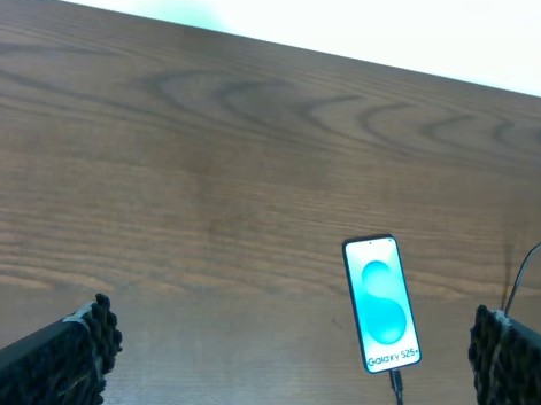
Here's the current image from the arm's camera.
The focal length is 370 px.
Prompt: Between the phone and the image centre, which has the larger pixel x-coordinate, the object or the centre?
Response: the object

Prompt: I want a half-size crop that includes the phone. Which half do I discard, left or right?
Response: left

